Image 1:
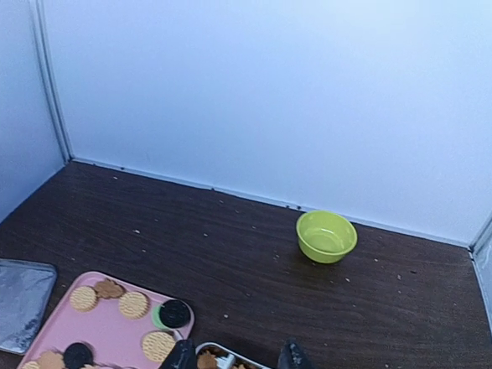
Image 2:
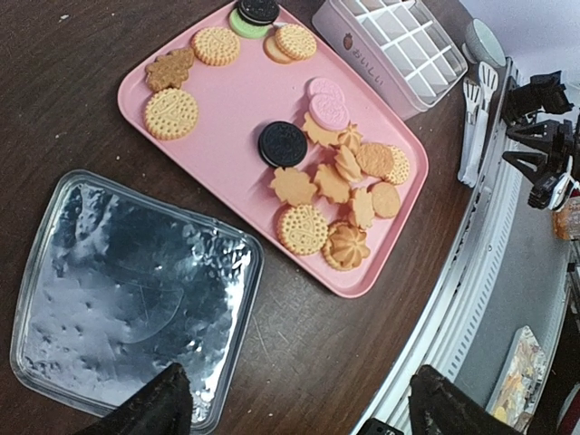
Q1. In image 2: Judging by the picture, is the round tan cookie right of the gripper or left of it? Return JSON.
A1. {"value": "left"}

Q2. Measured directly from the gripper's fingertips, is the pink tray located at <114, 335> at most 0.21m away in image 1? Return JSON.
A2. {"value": false}

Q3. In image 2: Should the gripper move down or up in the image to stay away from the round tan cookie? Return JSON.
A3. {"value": "down"}

